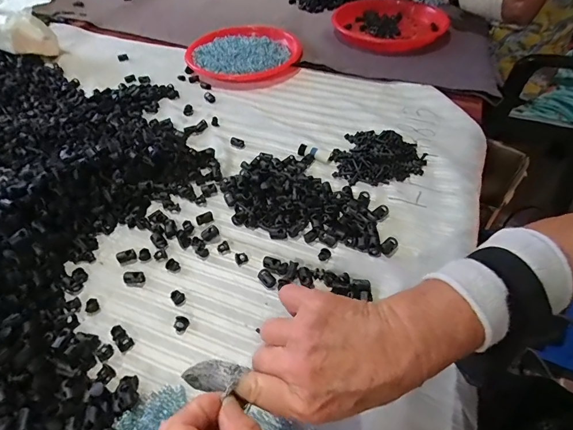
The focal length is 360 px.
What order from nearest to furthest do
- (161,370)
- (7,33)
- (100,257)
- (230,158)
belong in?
(161,370) → (100,257) → (230,158) → (7,33)

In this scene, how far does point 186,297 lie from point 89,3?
2.950ft

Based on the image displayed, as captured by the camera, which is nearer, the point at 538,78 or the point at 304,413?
the point at 304,413

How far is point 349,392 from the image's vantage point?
224mm

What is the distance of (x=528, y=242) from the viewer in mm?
262

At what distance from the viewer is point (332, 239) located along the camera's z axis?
1.365 ft

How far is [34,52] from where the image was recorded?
707 mm

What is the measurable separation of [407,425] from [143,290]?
284mm

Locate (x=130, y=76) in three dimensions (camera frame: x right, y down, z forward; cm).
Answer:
(-29.6, -26.3, 68.6)

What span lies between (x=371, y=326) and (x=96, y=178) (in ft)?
1.279

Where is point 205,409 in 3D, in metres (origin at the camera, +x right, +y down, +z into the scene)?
(-0.051, 0.123, 0.236)

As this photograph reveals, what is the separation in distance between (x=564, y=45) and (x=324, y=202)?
51.9 cm

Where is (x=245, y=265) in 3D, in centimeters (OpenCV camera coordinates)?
(-4.6, 5.7, 41.4)

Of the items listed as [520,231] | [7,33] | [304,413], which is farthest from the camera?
[7,33]

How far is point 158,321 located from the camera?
1.222ft

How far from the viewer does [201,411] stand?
23.4 cm

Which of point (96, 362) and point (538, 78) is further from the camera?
point (538, 78)

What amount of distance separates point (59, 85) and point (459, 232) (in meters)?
0.701

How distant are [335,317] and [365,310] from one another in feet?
0.070

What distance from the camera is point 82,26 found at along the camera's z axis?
2.731ft

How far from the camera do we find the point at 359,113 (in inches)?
22.59

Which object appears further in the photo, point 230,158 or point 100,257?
point 230,158

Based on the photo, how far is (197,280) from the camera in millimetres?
401
